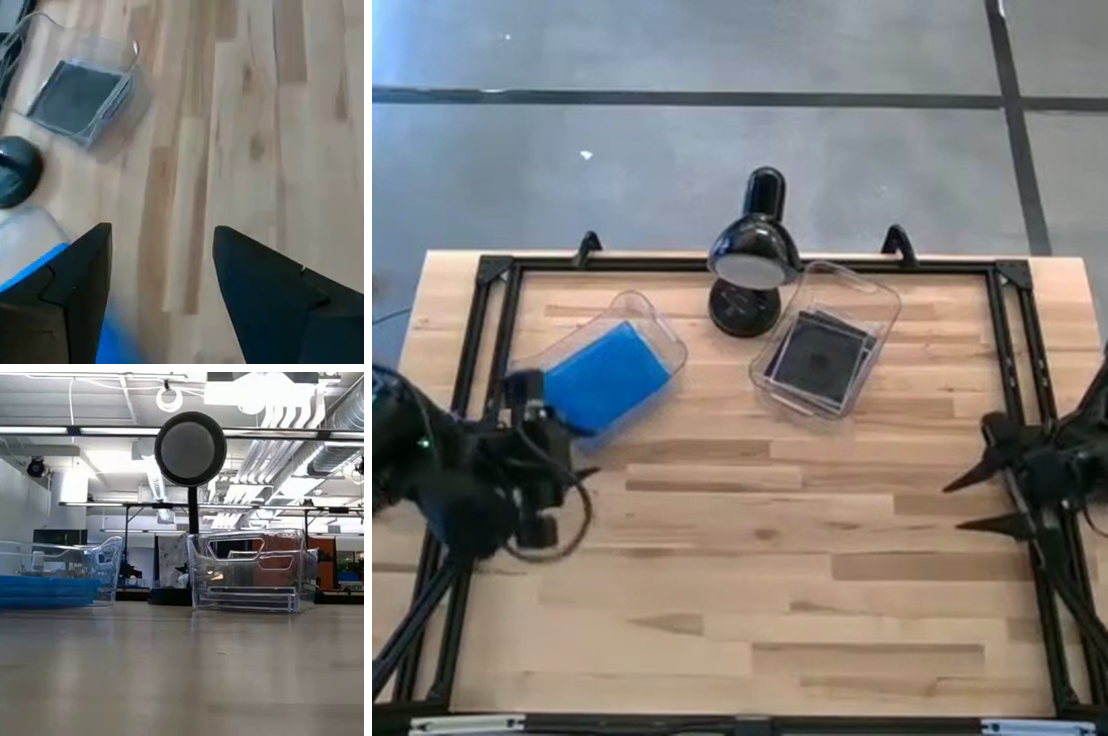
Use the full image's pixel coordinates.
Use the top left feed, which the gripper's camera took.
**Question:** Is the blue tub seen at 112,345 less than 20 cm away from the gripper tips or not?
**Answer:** No.

